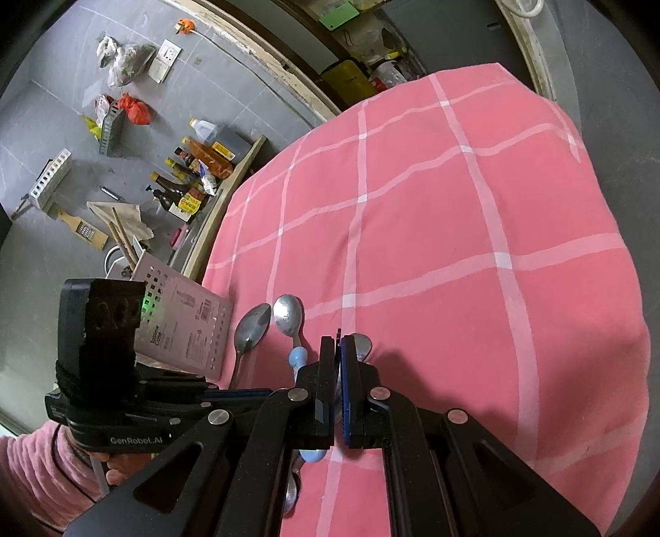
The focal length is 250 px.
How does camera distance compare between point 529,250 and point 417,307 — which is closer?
point 529,250

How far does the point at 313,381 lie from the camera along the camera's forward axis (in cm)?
8.2

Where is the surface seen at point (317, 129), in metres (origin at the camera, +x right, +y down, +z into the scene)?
(-0.021, -0.224, 0.334)

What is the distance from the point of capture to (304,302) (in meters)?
0.200

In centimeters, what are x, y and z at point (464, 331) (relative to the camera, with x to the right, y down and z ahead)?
(6.4, 2.5, 10.8)

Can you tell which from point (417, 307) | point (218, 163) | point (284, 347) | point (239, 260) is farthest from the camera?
point (218, 163)

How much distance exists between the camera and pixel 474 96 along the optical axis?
169 mm

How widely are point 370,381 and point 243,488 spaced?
5.5 cm

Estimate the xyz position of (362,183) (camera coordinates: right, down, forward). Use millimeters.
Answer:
(28, -86, 218)

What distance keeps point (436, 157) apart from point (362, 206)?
7.4 cm

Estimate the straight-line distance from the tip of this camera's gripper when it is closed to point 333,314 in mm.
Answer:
46

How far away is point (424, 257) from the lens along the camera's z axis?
0.467 feet

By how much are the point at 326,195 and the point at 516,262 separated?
18.7 centimetres

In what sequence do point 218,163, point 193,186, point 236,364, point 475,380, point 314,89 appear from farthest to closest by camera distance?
point 193,186 > point 218,163 > point 314,89 > point 236,364 > point 475,380

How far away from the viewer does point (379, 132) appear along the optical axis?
23.6 cm

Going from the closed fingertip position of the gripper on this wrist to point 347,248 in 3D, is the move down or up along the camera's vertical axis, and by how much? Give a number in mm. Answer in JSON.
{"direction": "up", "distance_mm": 59}

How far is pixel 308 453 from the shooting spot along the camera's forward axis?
12.2 centimetres

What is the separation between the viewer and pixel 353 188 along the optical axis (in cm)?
22.4

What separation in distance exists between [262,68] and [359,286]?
0.767 meters

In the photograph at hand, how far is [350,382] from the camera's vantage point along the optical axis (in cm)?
7.7

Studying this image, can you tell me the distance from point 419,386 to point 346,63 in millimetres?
1658

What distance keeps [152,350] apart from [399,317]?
0.227 m

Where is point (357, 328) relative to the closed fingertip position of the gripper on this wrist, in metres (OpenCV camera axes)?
(0.015, -0.006, 0.026)

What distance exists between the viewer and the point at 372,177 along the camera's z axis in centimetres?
21.2

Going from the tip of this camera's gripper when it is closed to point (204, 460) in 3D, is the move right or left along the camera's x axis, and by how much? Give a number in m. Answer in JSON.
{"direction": "left", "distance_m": 0.030}

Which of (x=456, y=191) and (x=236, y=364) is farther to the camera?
(x=236, y=364)

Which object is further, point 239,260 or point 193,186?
point 193,186
